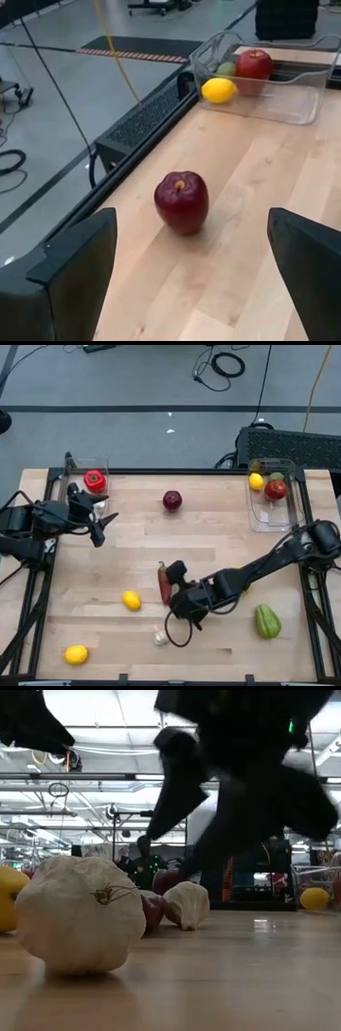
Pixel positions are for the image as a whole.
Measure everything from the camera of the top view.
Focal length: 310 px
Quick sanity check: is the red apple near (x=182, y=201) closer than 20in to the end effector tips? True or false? True
